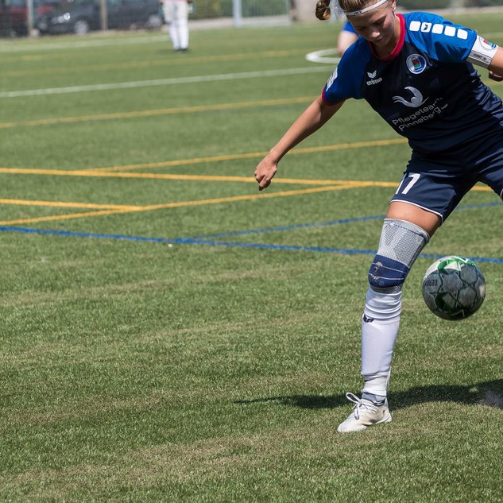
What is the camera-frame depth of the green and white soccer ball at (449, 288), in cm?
679.3
